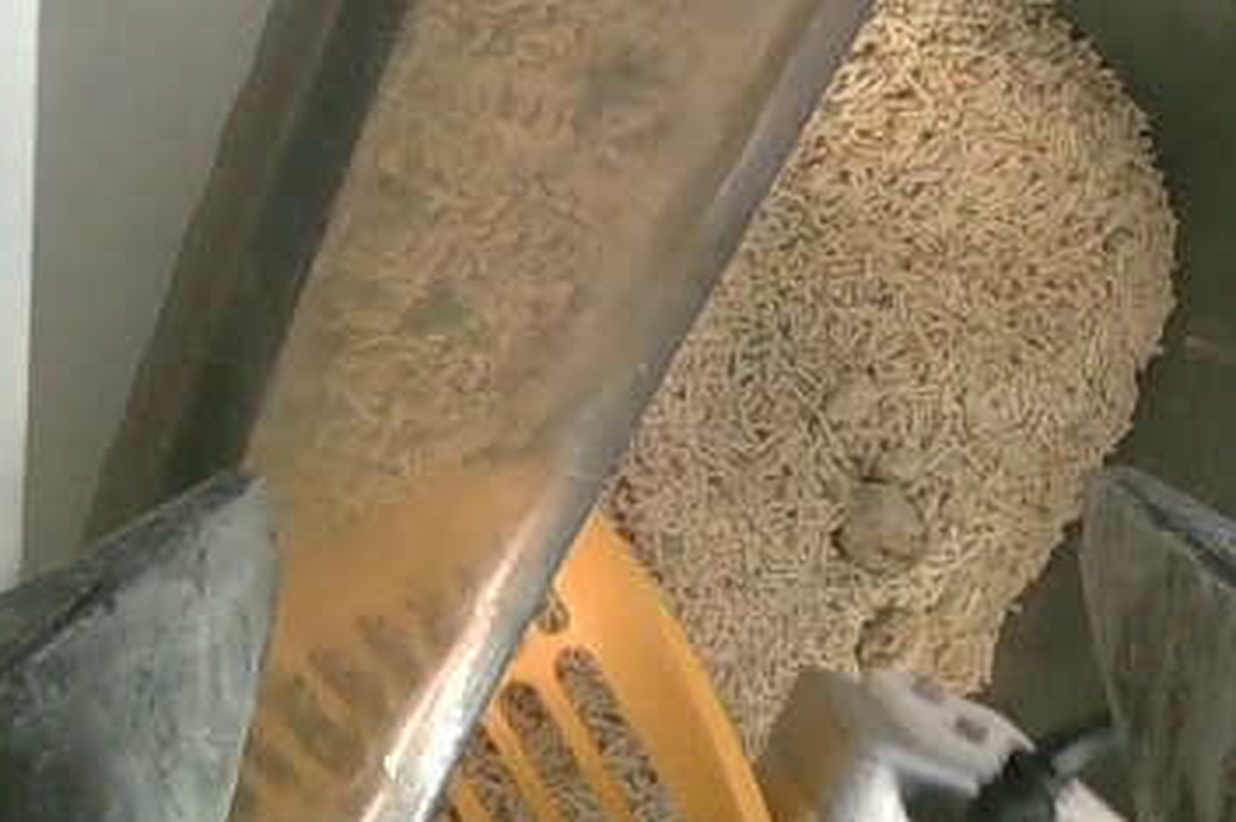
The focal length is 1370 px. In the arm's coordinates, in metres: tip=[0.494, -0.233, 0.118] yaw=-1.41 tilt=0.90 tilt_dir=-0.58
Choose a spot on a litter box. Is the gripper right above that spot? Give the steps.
Litter box: at (425, 320)
Where the gripper would land: (289, 338)
Offset right in the image: about -0.020 m, after correcting for the viewing angle (in raw pixels, the point is right of the landing spot)
Offset up in the image: about 0.021 m
Image right, in the arm's axes = (cos(yaw), sin(yaw)) = (cos(-1.41), sin(-1.41)) = (0.160, -0.987)
Image up, in the arm's axes = (-sin(yaw), cos(yaw)) = (0.987, 0.160)
Move = offset right * image right + offset up * image up = -0.020 * (0.160, -0.987) + 0.021 * (0.987, 0.160) = (0.018, 0.023) m
New position = tip + move = (0.494, -0.233) + (0.018, 0.023) = (0.512, -0.210) m
Length of the move = sqrt(0.018^2 + 0.023^2) = 0.029 m
Lined up (within 0.02 m)? 0.029 >= 0.02, so no
